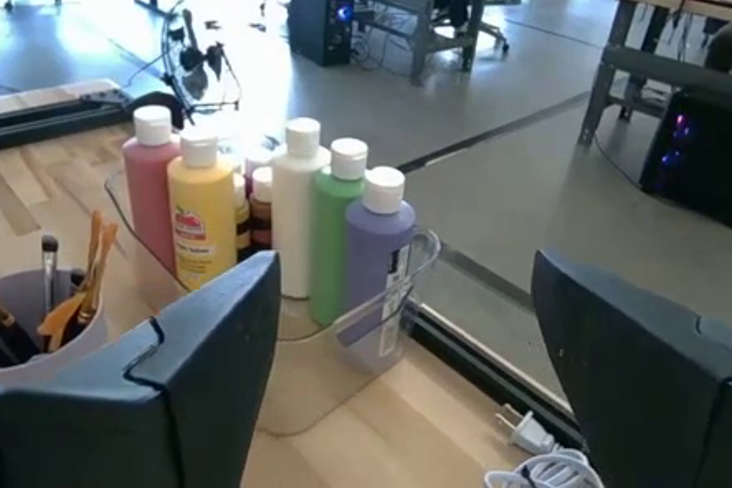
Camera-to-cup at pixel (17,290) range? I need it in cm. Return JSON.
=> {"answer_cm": 30.6}
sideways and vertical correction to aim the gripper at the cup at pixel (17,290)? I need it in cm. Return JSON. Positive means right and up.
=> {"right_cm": -21.3, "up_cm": -10.7}
